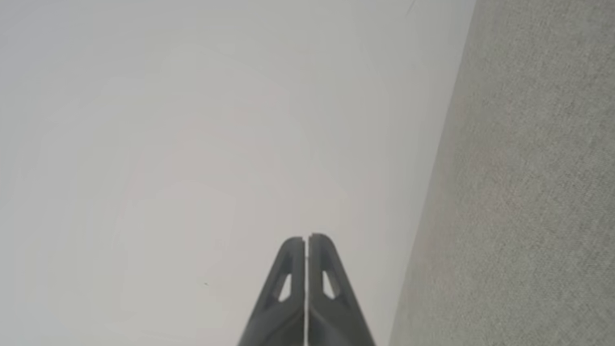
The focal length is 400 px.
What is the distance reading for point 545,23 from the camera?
0.742ft

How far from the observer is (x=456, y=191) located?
345 millimetres

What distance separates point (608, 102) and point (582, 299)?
0.299 ft

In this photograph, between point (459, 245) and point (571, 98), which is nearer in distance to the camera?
point (571, 98)

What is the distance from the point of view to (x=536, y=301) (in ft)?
0.72

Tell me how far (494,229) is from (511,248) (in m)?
0.02

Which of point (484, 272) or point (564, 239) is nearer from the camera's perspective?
point (564, 239)

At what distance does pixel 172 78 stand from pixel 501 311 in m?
0.41

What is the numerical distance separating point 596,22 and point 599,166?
0.07 metres

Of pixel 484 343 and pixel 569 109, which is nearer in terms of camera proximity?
pixel 569 109

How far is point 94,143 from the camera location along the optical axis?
0.49m

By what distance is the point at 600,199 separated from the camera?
17.7cm

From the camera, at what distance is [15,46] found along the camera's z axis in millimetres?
432

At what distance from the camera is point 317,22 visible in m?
0.47

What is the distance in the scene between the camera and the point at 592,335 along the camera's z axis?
0.18 metres

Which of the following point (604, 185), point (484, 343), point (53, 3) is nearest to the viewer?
point (604, 185)

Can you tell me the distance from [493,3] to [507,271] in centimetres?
20.0

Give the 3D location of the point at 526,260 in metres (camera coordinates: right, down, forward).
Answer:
(0.127, 0.051, 0.230)

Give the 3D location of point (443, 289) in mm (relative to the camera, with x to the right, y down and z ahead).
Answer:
(127, 109, 371)

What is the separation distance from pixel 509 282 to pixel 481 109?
0.13 metres

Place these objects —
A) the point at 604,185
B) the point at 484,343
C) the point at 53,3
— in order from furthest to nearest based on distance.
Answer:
the point at 53,3 > the point at 484,343 > the point at 604,185

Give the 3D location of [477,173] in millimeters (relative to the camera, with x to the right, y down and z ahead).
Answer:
(128, 1, 301)

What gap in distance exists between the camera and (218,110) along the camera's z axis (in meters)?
0.49
